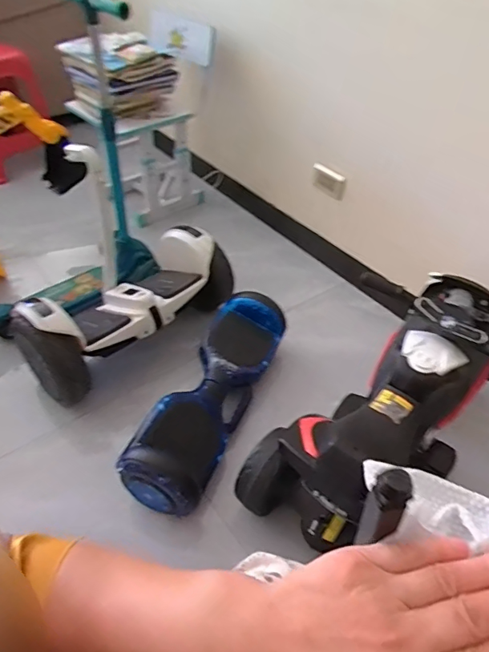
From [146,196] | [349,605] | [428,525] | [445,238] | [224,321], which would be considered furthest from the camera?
[146,196]

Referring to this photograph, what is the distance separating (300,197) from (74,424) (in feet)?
3.962

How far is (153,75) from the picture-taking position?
141.7 centimetres

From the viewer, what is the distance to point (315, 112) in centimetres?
171.6

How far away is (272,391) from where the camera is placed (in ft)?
4.535

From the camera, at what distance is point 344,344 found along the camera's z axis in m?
1.486

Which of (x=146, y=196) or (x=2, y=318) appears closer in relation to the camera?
(x=2, y=318)

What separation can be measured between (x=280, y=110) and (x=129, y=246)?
2.724ft

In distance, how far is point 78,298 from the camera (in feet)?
4.672

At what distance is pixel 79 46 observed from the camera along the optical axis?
142.3cm

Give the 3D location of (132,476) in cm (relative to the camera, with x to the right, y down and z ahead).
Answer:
(-21.7, 29.3, 92.3)

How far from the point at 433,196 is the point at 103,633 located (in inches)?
64.04

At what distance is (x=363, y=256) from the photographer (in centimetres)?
177.1

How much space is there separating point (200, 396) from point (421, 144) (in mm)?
1081

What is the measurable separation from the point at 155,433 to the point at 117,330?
11.43 inches

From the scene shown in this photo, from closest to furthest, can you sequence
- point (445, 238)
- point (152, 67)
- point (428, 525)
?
point (428, 525), point (152, 67), point (445, 238)

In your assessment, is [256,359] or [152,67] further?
[152,67]

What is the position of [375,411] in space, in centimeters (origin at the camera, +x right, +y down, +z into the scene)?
(23.3, 15.2, 84.5)

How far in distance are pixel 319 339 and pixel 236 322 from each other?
364 mm

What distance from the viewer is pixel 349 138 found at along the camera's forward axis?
166.6 cm

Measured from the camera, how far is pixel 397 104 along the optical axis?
1547mm

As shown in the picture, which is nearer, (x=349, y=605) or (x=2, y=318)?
(x=349, y=605)

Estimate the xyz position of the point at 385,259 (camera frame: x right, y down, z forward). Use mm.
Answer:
(525, -247, 1778)
